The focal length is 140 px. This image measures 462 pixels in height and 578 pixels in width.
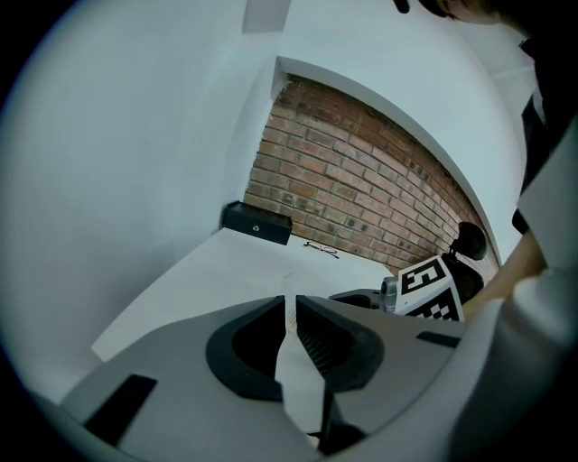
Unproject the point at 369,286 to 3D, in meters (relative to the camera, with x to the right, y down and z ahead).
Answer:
(0.281, 0.201, 0.423)

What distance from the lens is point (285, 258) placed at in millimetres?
421

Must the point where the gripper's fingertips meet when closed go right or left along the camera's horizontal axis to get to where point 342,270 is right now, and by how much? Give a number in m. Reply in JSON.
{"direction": "right", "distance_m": 0.185}

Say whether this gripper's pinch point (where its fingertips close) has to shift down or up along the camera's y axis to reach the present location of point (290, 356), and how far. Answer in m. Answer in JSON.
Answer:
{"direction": "down", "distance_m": 0.131}

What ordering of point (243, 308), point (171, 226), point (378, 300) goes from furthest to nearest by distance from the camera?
point (171, 226) → point (378, 300) → point (243, 308)

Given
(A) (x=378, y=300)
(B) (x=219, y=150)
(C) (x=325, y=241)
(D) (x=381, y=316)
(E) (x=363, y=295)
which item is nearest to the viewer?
(D) (x=381, y=316)

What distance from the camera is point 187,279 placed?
214 mm

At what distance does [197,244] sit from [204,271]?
9.13 inches

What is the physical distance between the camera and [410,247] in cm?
68.0

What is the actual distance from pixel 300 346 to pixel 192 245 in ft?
1.50

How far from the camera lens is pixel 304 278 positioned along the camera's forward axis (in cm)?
35.8

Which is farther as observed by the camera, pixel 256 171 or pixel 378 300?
pixel 256 171

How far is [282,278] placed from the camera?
0.33m

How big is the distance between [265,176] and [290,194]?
0.14m

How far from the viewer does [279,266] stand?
36.8 cm

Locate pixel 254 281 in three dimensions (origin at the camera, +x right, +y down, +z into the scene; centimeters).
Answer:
(-7.8, 11.4, 28.1)

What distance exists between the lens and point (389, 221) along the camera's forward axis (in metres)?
0.63

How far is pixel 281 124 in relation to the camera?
1.613 feet

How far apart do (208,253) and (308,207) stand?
1.445ft

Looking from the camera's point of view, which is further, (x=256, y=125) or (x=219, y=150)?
(x=256, y=125)

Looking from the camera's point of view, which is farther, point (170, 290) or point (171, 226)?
point (171, 226)

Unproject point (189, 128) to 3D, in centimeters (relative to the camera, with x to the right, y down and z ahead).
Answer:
(-29.9, -30.1, 29.2)

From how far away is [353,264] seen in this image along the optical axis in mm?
555

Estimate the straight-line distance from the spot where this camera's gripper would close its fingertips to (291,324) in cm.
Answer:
14.8

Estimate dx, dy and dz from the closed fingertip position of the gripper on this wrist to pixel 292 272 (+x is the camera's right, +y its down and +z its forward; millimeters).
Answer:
(-3, 63, 257)

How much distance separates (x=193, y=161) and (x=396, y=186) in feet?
2.84

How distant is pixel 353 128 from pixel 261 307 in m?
0.72
